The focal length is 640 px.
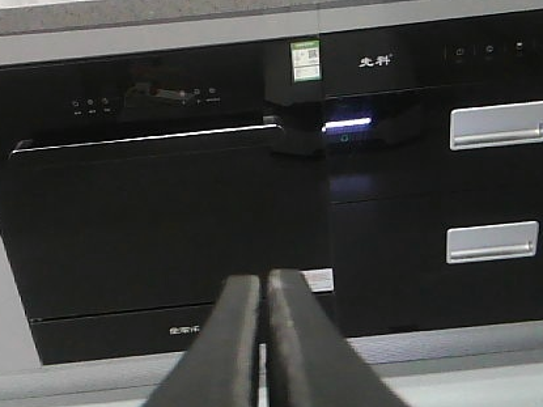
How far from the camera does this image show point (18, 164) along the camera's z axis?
3.517ft

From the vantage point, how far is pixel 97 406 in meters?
1.365

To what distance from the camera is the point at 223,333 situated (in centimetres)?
9.6

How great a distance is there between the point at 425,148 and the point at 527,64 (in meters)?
0.208

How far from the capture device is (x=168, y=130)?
42.22 inches

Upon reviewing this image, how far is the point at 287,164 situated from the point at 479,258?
1.361 feet

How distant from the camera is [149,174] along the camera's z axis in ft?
3.630

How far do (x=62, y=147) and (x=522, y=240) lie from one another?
0.833m

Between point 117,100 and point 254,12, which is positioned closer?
point 254,12

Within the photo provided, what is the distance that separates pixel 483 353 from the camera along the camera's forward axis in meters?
1.397

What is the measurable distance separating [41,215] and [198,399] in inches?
44.35

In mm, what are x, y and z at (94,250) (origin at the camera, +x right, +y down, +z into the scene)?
(-318, 85, 1179)

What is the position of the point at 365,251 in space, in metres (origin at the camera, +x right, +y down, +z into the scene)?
(0.174, 0.089, 1.220)

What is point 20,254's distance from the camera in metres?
1.172

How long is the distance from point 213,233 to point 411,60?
1.496ft

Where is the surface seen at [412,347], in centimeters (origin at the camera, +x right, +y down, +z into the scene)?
(28.5, 28.9, 135.5)

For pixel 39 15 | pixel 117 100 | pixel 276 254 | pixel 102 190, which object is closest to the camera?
pixel 39 15

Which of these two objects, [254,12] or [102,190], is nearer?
[254,12]

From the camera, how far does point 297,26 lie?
99.7cm

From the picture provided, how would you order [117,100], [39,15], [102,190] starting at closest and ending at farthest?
[39,15] < [117,100] < [102,190]

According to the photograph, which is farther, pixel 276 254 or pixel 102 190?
pixel 276 254

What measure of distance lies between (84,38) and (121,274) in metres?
0.444

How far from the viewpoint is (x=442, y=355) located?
137.1cm
